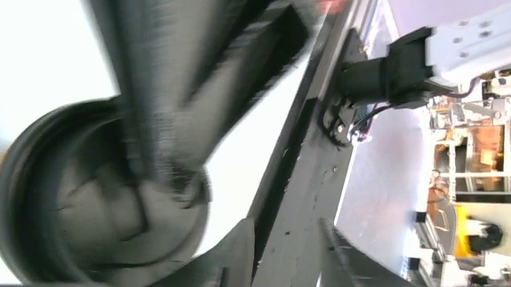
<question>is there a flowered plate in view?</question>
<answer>No, no flowered plate</answer>
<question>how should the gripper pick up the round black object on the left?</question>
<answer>Grip it gently by the rim</answer>
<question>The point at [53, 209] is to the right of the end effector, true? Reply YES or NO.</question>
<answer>NO</answer>
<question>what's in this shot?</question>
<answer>A tilted, blurry close-up of black gripper parts by a round black object on a white surface, with dark mechanical equipment and cluttered shelves off to the right.</answer>
